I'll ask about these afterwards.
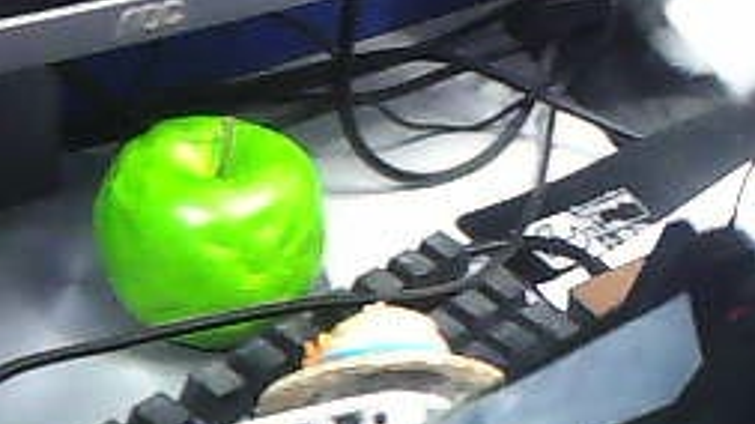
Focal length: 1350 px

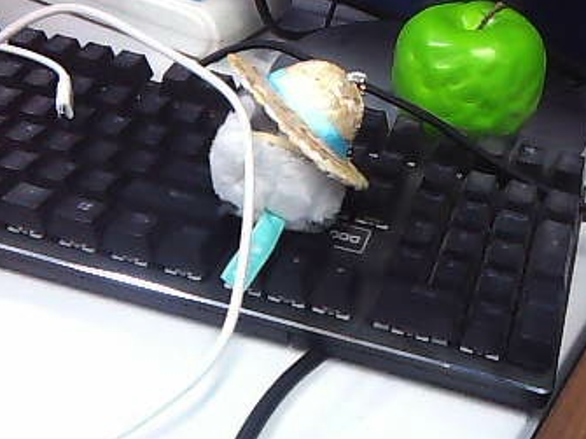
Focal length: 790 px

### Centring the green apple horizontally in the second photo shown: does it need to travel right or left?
Left.

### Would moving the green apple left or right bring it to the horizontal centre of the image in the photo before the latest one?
Right.

